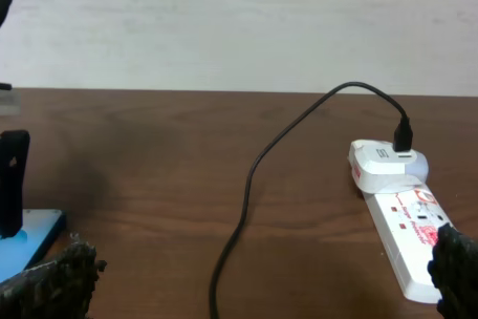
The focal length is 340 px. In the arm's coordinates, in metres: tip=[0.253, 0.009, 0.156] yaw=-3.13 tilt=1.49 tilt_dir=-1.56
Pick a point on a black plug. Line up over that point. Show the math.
Black plug: pixel (404, 134)
Where the gripper would land: below the picture
Gap right in the picture: about 0.148 m
Gap up in the picture: about 0.231 m
Picture right, in the arm's axes = (cos(yaw), sin(yaw)) = (cos(-3.13), sin(-3.13)) = (-1.000, -0.012)
Picture up, in the arm's axes = (-sin(yaw), cos(yaw)) = (0.012, -1.000)
Move = gap right * picture right + gap up * picture up = 0.148 * (-1.000, -0.012) + 0.231 * (0.012, -1.000) = (-0.145, -0.233) m
New position = tip + move = (0.253, 0.009) + (-0.145, -0.233) = (0.108, -0.224) m
Distance to move = sqrt((-0.145)^2 + (-0.233)^2) = 0.274 m
Lined up to begin with (within 0.02 m)? 0.274 >= 0.02, so no
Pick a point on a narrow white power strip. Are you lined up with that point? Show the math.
Narrow white power strip: pixel (408, 214)
Where the gripper would land: below the picture
Gap right in the picture: about 0.143 m
Gap up in the picture: about 0.176 m
Picture right, in the arm's axes = (cos(yaw), sin(yaw)) = (cos(-3.13), sin(-3.13)) = (-1.000, -0.012)
Picture up, in the arm's axes = (-sin(yaw), cos(yaw)) = (0.012, -1.000)
Move = gap right * picture right + gap up * picture up = 0.143 * (-1.000, -0.012) + 0.176 * (0.012, -1.000) = (-0.141, -0.178) m
New position = tip + move = (0.253, 0.009) + (-0.141, -0.178) = (0.112, -0.169) m
Distance to move = sqrt((-0.141)^2 + (-0.178)^2) = 0.227 m
Lined up (within 0.02 m)? 0.227 >= 0.02, so no
